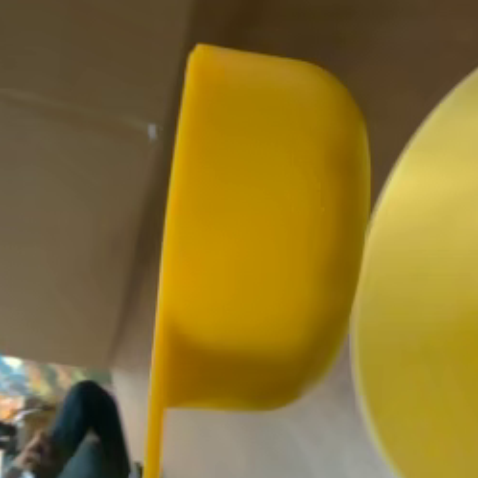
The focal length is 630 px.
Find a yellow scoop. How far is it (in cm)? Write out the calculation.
Position in the image: (267, 196)
Endpoints: (160, 277), (352, 301)
Size in pixels = √((352 − 160)² + (301 − 277)²) = 193 px
Actual size ≈ 3.2 cm
Depth = focal length × actual size ÷ size in pixels = 630 × 3.2 ÷ 193 = 10.4 cm
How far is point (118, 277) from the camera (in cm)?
99.9
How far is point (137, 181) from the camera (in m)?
0.932
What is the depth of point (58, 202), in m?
0.924
